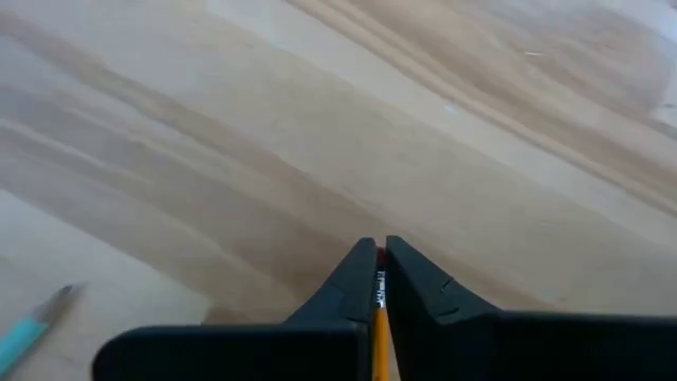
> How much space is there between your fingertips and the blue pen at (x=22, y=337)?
11.6 centimeters.
